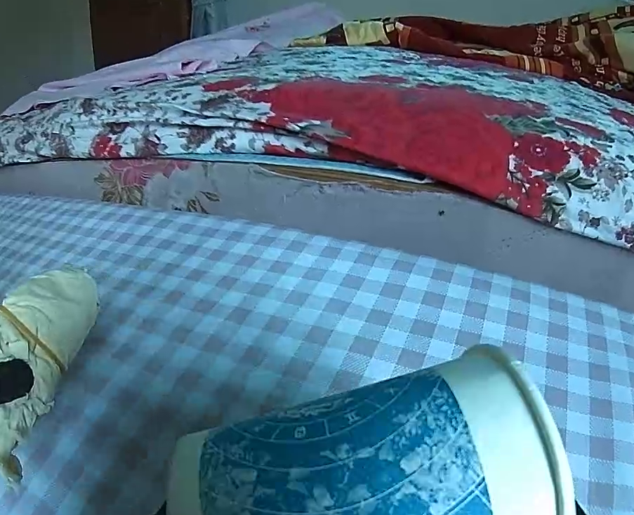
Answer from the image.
Input: What's the distance from my viewpoint to the surface at 349,15?
[A] 15 inches
[B] 64 inches
[C] 31 inches
[D] 130 inches
Output: B
Input: I want the one farther from the camera, the surface at 175,271 or the surface at 277,389.
[A] the surface at 277,389
[B] the surface at 175,271
Output: B
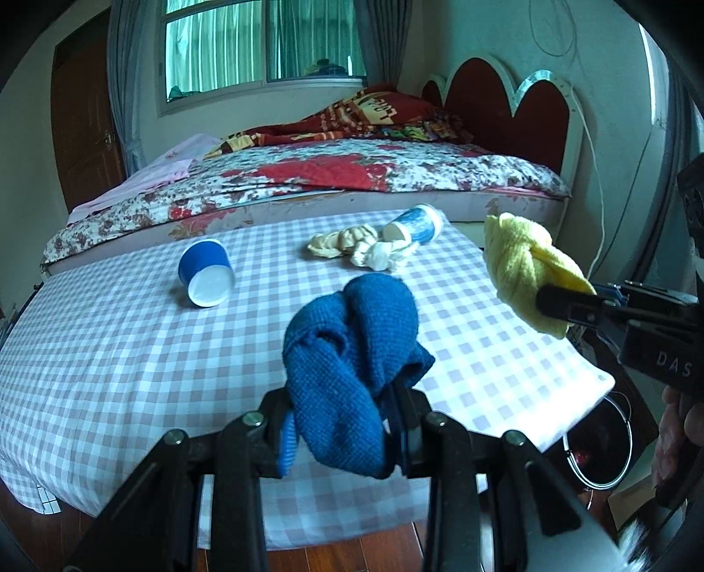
Input: What's the distance from my viewpoint to the surface at 499,305?
[A] 8 inches
[B] 13 inches
Output: B
Input: I want the one farther from the camera, the surface at 421,517 or the surface at 563,203.
[A] the surface at 421,517
[B] the surface at 563,203
Output: B
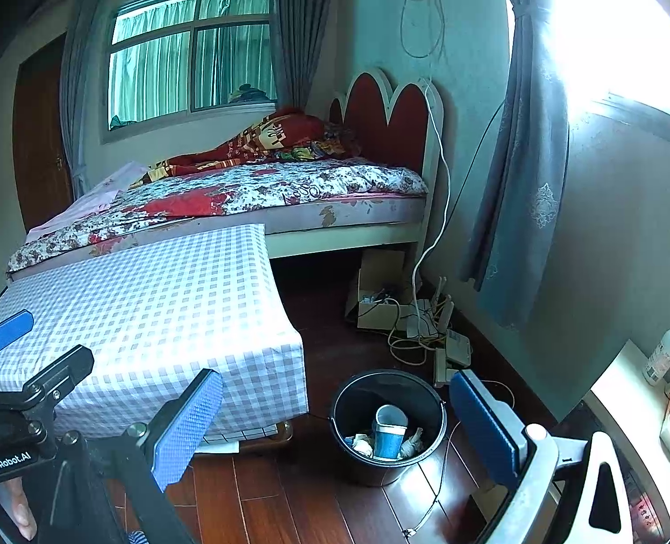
Input: What's the distance from my viewpoint to the surface at 235,180?
[A] 42 inches
[B] 77 inches
Output: A
Input: I want the one farther from the camera, the surface at 278,424 or the surface at 483,296.
[A] the surface at 278,424
[B] the surface at 483,296
Output: B
